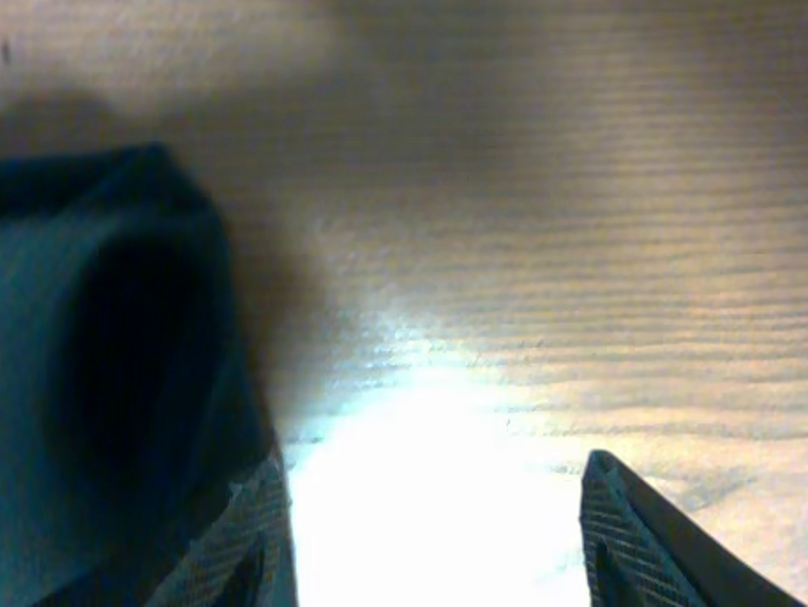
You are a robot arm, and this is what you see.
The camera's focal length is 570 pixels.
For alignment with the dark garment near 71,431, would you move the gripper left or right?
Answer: Left
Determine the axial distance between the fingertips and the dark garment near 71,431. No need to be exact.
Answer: 7cm
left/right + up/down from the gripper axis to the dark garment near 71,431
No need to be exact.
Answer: Left 11cm, then down 4cm
